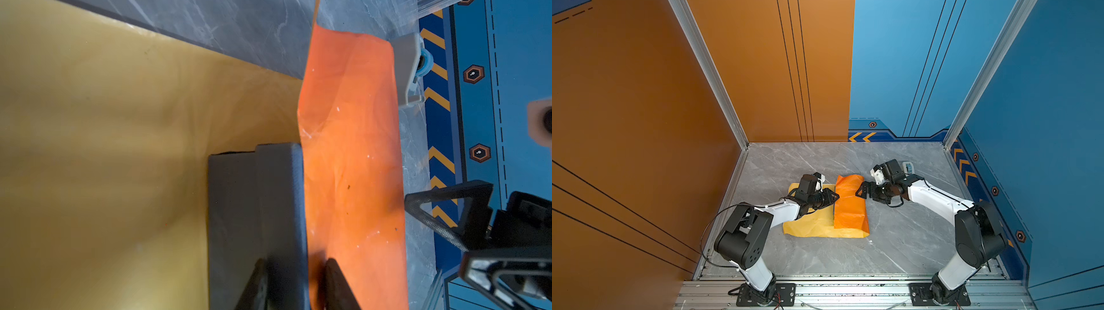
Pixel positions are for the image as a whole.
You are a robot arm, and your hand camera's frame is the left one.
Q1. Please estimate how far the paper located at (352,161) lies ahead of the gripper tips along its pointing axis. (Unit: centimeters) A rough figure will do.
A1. 4 centimeters

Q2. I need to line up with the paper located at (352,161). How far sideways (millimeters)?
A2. 31 millimeters to the right

